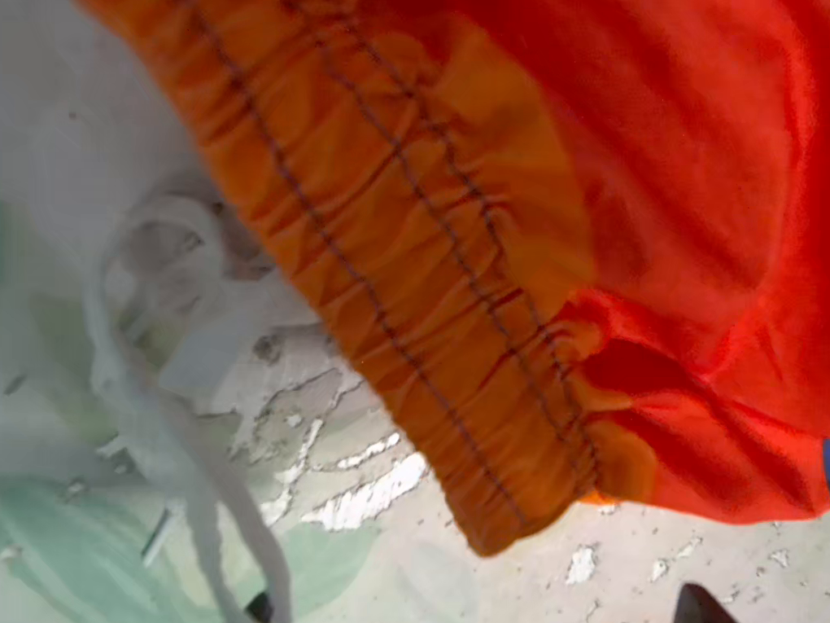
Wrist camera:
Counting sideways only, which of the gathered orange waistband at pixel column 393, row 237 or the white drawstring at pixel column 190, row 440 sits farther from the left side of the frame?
the gathered orange waistband

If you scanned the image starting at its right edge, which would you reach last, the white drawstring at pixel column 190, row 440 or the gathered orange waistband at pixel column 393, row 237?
the white drawstring

